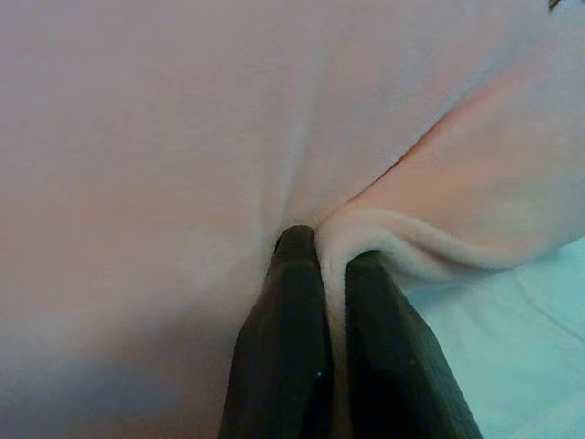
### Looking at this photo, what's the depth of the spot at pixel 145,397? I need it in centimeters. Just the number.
7.4

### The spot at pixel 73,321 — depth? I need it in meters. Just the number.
0.074

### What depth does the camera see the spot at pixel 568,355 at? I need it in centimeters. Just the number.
23.5

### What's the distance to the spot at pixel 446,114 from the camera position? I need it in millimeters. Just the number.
101

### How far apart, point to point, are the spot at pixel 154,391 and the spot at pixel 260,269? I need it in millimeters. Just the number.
33

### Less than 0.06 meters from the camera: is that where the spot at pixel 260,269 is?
No

